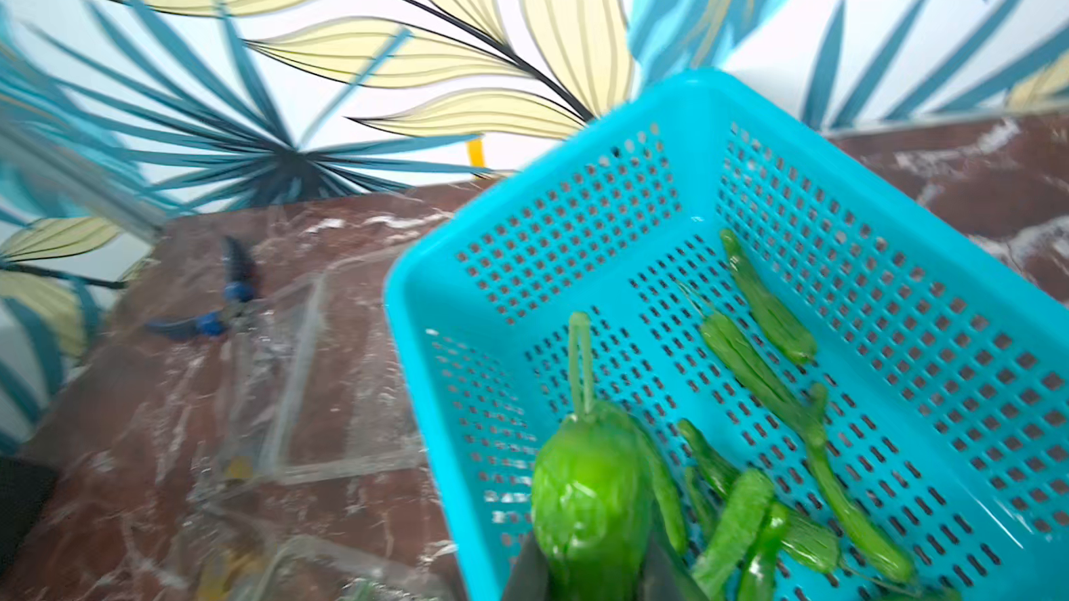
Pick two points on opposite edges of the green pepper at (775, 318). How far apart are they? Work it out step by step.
True size ≈ 8.8 cm
Edge pixels: (726, 253), (808, 361)
Size in the image = √((808 - 726)² + (361 - 253)²) = 136 px
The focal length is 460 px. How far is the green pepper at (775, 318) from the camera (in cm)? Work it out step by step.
Distance = focal length · true size / size in the image = 460 · 8.8 / 136 = 29.8 cm
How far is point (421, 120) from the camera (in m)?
0.459
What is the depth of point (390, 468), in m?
0.353
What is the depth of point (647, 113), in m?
0.314
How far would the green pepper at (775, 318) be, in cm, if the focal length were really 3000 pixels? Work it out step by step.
Distance = focal length · true size / size in the image = 3000 · 8.8 / 136 = 194.1 cm
